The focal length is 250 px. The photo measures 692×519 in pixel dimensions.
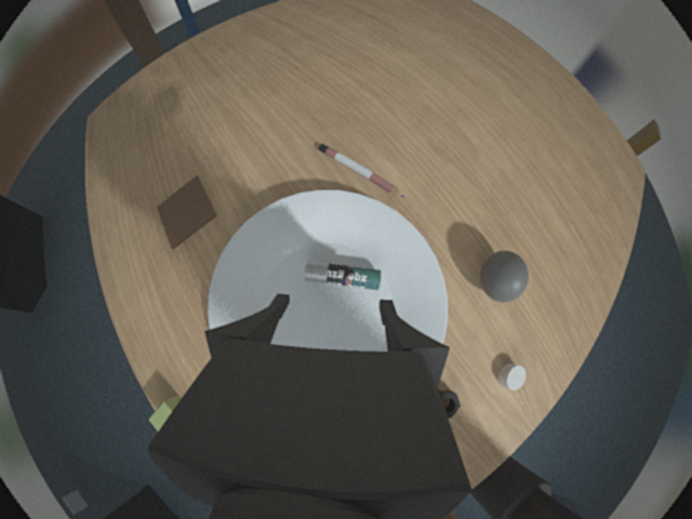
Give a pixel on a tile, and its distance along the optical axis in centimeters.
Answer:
(185, 212), 24.1 centimeters

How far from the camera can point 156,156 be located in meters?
0.263

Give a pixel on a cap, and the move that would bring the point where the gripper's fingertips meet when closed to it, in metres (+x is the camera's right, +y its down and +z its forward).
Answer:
(511,376), offset (0.178, 0.089, 0.020)

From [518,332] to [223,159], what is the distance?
15.42 inches

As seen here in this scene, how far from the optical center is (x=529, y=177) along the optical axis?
0.894ft

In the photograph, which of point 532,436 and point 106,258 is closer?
point 106,258

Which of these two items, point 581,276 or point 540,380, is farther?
point 581,276

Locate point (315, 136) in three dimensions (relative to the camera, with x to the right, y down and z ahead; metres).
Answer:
(-0.036, -0.143, 0.270)

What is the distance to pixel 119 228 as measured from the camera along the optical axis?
0.239 metres

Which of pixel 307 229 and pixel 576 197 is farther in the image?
pixel 576 197

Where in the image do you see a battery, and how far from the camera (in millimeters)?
(343, 275), 213 millimeters

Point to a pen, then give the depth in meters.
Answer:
(360, 170), 0.252 meters

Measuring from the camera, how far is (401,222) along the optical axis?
224 mm

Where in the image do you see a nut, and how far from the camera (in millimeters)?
[452, 402], 204 millimeters

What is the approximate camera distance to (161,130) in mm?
274

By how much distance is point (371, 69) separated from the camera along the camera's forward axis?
304 mm

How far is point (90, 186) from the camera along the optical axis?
253 millimetres

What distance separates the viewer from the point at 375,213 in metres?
0.229

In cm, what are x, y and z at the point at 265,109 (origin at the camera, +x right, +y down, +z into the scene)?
(-10.5, -19.5, 28.0)

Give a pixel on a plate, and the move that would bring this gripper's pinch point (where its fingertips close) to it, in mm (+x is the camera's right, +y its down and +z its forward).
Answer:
(334, 239), offset (-2, -49, 57)

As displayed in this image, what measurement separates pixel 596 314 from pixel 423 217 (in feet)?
1.008

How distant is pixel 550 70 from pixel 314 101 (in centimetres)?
63.4

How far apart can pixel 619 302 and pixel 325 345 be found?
8.106 ft
